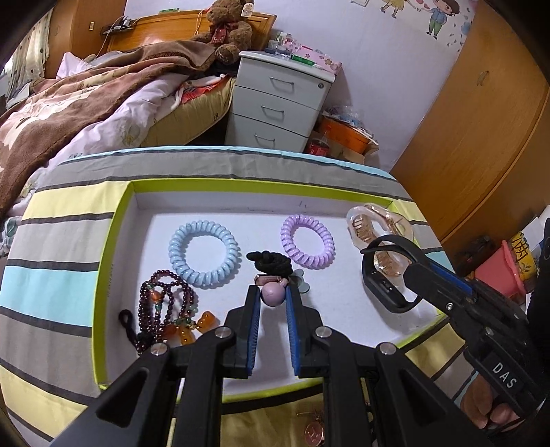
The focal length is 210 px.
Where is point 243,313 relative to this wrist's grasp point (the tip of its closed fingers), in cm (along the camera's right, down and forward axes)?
(-1.3, 0.1, -3.8)

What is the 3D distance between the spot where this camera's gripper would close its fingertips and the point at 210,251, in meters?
0.058

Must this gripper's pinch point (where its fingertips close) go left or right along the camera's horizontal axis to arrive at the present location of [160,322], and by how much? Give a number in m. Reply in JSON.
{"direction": "left", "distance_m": 0.066}

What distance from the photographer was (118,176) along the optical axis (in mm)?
176

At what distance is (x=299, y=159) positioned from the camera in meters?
0.275

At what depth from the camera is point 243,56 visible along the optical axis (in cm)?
61.1

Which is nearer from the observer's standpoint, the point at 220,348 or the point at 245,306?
the point at 220,348

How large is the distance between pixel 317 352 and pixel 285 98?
2.973ft

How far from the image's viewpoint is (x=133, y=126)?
0.370 meters

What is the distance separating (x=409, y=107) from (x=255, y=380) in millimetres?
1456

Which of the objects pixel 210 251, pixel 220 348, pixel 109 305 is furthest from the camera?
pixel 210 251

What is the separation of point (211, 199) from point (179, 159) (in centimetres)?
8.8

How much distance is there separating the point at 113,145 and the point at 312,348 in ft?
1.624

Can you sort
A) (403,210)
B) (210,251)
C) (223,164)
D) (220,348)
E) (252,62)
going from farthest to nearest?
(252,62)
(403,210)
(223,164)
(210,251)
(220,348)

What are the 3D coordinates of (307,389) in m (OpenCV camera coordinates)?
(0.024, 0.104, 0.115)

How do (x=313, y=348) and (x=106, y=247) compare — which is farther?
(x=106, y=247)

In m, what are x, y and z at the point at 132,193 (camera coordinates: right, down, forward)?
(-0.112, -0.035, 0.142)

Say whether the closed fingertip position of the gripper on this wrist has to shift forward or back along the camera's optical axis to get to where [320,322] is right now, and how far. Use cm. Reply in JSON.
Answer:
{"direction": "back", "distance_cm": 4.2}

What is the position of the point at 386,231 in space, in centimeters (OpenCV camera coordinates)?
(10.2, -0.5, 17.0)

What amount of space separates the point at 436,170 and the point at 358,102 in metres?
0.622

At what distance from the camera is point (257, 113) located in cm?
81.5

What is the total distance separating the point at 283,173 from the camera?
24.5 centimetres

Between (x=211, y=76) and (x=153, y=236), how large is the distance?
0.913 m

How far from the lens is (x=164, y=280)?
133 mm

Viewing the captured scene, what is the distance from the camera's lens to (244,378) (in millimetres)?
66

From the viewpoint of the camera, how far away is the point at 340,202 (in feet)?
0.690
